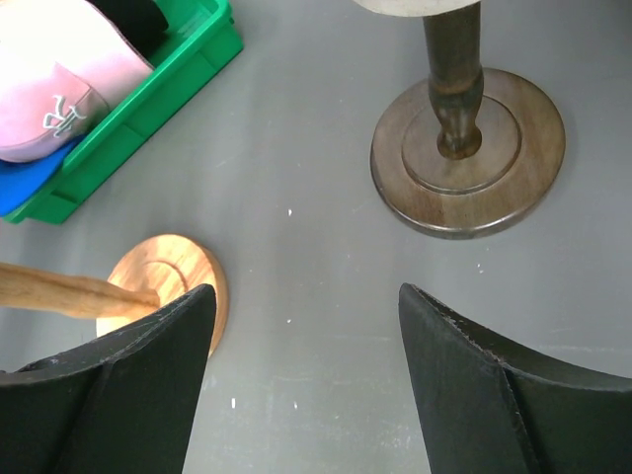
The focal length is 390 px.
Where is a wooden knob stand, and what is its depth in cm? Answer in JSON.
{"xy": [468, 147], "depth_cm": 30.2}
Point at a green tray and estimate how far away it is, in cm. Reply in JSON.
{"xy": [202, 43], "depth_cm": 43.2}
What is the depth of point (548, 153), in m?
0.29
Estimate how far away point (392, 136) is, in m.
0.34
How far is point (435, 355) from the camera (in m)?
0.11
